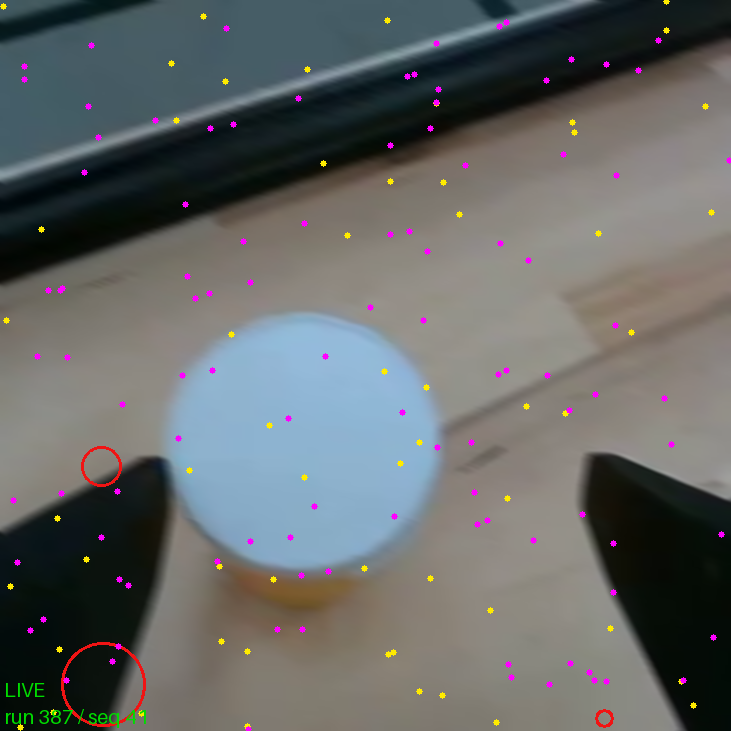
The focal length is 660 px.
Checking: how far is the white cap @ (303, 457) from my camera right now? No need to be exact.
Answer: About 4 inches.
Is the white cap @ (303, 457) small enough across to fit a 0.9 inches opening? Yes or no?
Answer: no
